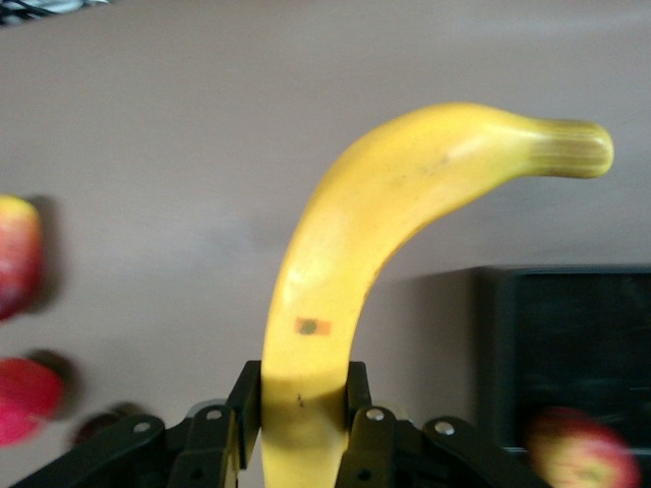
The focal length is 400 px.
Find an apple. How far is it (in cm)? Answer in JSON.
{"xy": [21, 241], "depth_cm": 36.2}
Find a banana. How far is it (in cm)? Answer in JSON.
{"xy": [432, 160], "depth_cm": 12.2}
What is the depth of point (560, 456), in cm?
30.9
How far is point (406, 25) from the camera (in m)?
0.36
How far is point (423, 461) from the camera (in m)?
0.11
